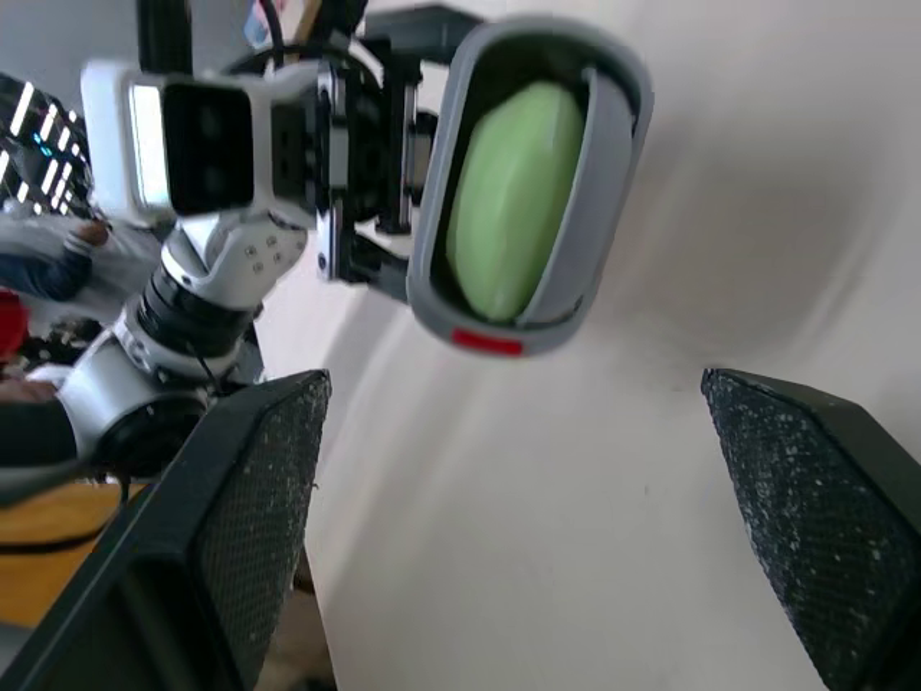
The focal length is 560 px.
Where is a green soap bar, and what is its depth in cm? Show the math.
Pixel: (523, 154)
Endpoints: (482, 315), (540, 82)
Apparent span = √((540 - 482)² + (315 - 82)²) = 240 px
Real span ≈ 4.9 cm
Distance from the camera = focal length · real span / apparent span = 560 · 4.9 / 240 = 11.4 cm
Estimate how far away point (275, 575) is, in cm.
7.3
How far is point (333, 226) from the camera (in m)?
0.208
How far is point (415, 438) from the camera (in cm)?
27.7
